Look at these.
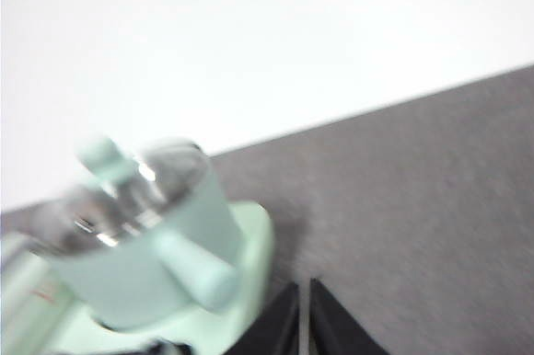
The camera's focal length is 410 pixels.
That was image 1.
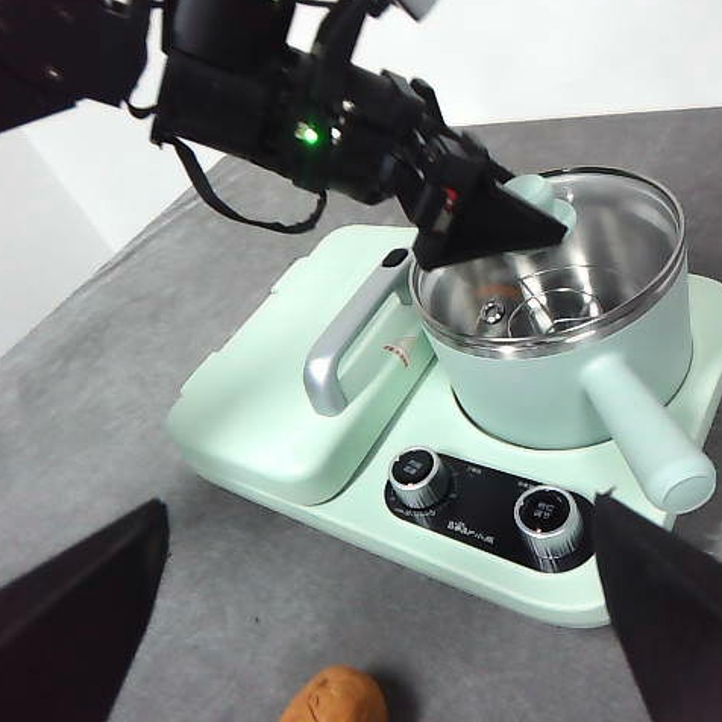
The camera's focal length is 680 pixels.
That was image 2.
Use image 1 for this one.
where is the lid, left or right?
left
